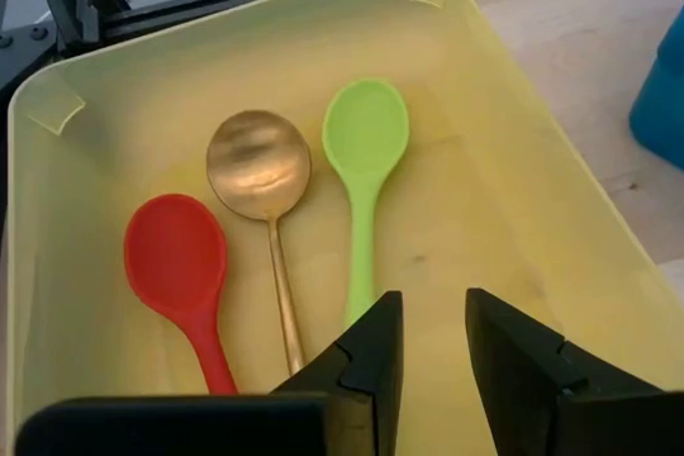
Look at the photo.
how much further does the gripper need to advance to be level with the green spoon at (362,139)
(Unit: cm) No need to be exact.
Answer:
10
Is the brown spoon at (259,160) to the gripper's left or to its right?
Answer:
left
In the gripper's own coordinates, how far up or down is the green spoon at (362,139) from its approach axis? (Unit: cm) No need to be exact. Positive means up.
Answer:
3
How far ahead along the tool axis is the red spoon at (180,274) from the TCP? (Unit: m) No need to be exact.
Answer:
0.06
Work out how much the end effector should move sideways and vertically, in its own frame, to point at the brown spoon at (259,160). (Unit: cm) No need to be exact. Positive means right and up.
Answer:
-7, 2
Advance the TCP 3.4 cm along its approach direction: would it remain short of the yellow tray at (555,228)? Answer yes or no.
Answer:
Yes
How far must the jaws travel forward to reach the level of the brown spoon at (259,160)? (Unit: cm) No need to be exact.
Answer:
10
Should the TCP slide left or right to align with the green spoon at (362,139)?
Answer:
left
